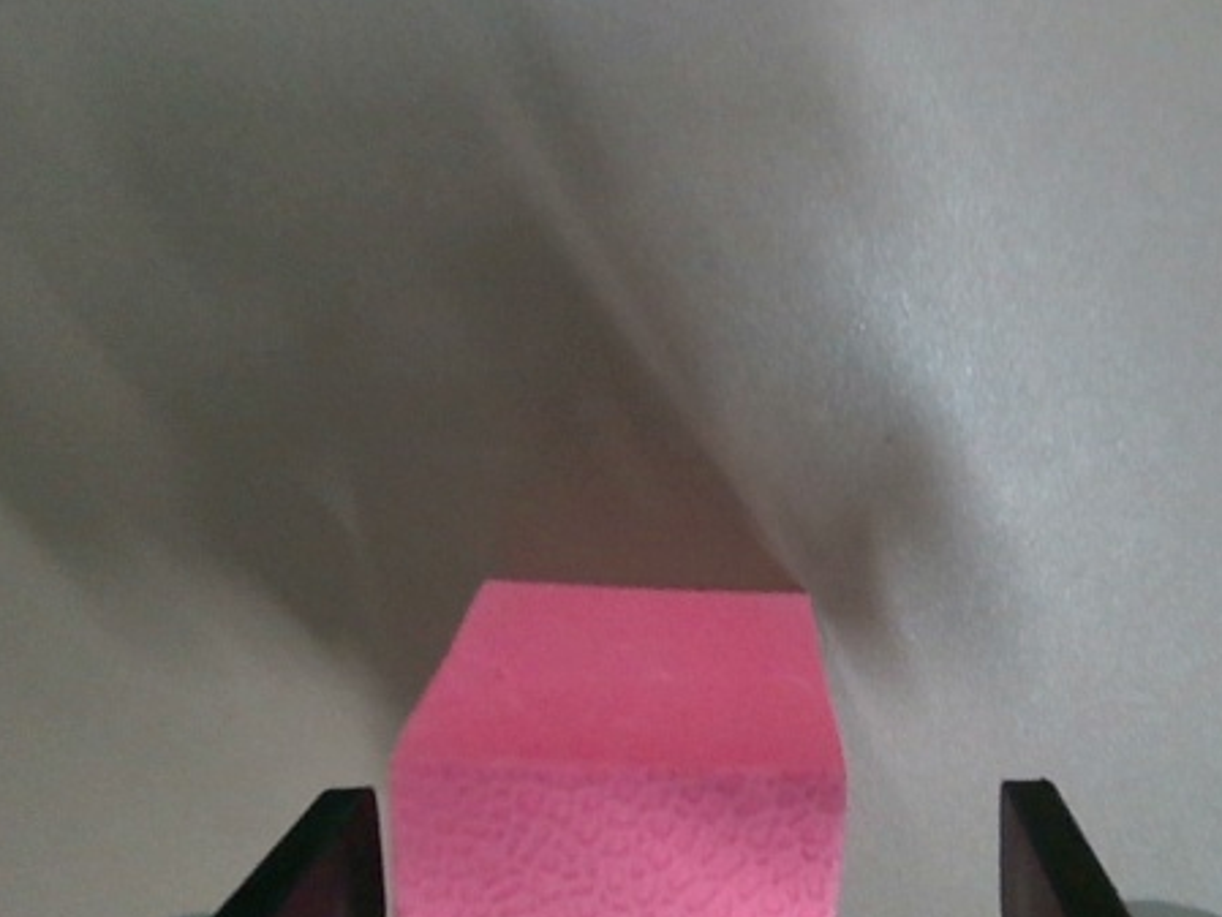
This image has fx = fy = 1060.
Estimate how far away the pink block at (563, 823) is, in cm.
13.5
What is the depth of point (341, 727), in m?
0.193
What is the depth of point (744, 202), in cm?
17.5
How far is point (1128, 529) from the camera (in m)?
0.190
